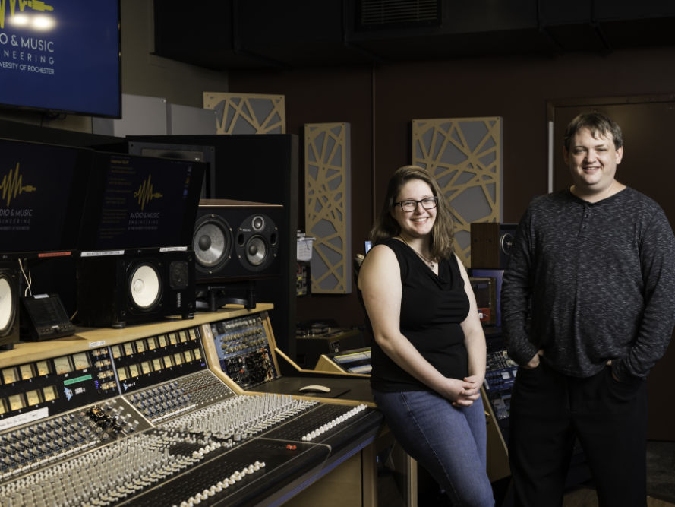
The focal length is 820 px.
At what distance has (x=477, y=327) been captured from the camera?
8.60ft

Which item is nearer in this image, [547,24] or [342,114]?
[547,24]

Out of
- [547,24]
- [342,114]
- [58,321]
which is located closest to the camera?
[58,321]

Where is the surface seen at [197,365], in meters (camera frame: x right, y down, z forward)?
(-0.46, 0.37, 2.69)

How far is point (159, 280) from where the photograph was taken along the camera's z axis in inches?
103

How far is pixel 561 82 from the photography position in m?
5.63

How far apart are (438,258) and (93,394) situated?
1.09 metres

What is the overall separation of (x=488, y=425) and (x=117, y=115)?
9.30 feet

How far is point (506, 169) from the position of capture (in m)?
5.82

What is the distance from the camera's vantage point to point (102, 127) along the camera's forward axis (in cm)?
507

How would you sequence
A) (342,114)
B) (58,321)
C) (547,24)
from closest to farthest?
(58,321) < (547,24) < (342,114)

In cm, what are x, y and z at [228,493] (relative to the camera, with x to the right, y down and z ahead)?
(-23, 52, 176)

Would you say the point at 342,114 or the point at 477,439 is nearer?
the point at 477,439

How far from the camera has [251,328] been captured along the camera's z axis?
301cm

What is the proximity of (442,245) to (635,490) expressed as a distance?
95cm

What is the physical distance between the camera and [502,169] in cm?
580

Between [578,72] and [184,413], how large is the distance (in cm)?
416

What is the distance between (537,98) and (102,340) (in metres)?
4.18

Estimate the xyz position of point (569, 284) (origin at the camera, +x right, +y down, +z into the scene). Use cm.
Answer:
(70, 9, 246)

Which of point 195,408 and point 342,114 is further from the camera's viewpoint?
point 342,114

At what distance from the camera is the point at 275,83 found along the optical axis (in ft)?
20.8

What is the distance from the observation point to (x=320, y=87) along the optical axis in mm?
6204

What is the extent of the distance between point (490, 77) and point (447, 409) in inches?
152
